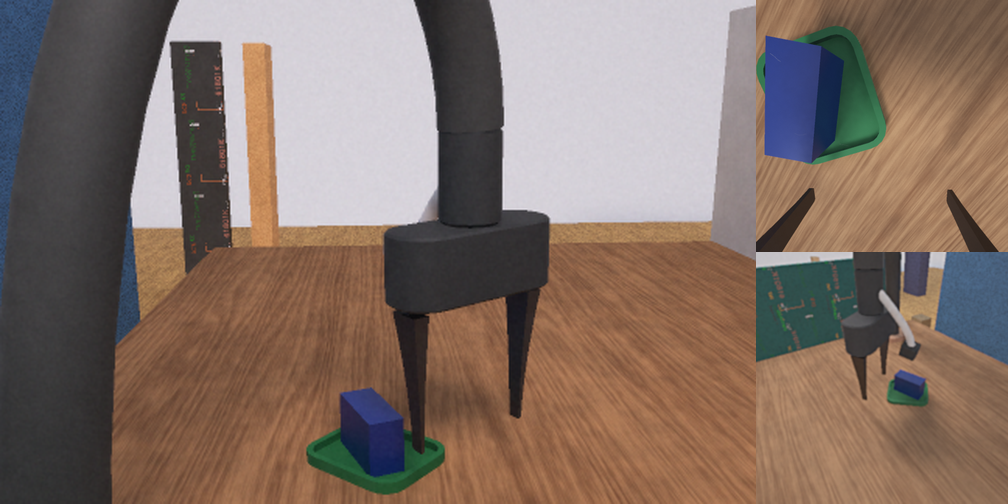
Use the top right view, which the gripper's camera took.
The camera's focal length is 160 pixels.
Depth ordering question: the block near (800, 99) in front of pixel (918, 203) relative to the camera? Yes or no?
yes

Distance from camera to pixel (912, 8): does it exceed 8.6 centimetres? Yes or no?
yes

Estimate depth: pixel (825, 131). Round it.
Roughly 12 centimetres.

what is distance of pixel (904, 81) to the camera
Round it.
14 centimetres, roughly.

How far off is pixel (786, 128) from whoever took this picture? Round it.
The depth is 10 centimetres.

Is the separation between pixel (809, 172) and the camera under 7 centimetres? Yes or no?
no

